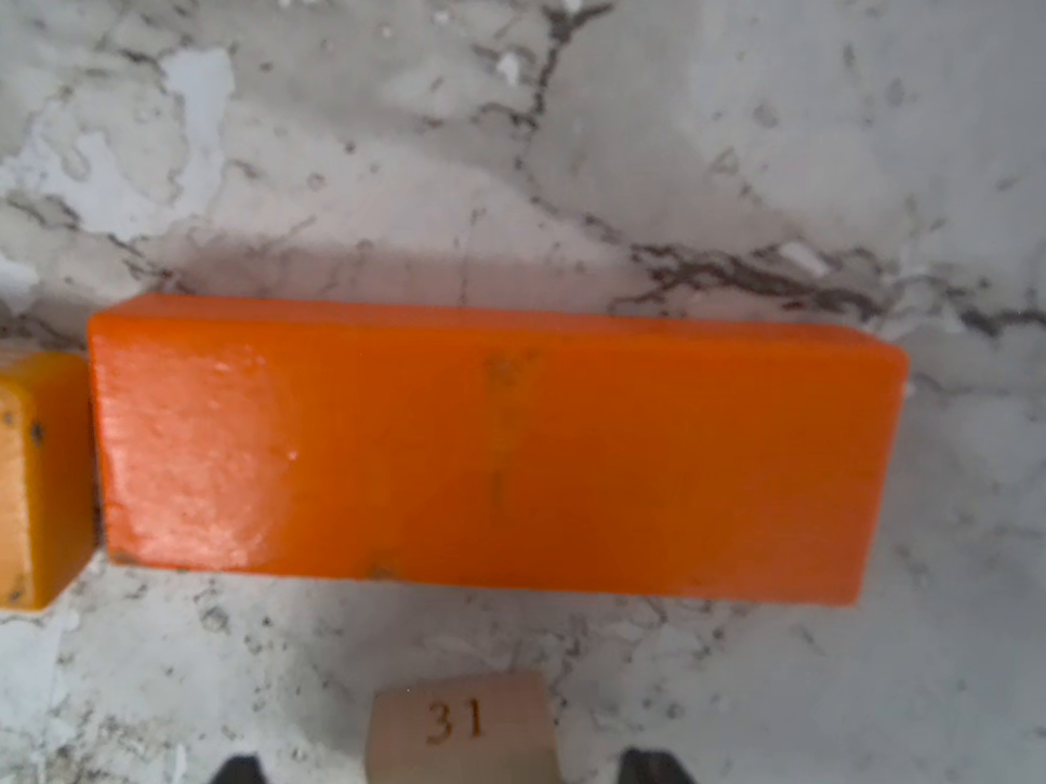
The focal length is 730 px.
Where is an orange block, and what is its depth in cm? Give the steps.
Position in the image: (356, 441)
Endpoints: (97, 431), (886, 467)
Apparent span = sqrt((886 - 97)^2 + (467 - 431)^2) = 790 px
Physical span ≈ 8.8 cm
Depth = focal length * physical span / apparent span = 730 * 8.8 / 790 = 8.1 cm
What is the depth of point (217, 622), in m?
0.105
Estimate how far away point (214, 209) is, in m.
0.090
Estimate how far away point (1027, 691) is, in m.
0.104
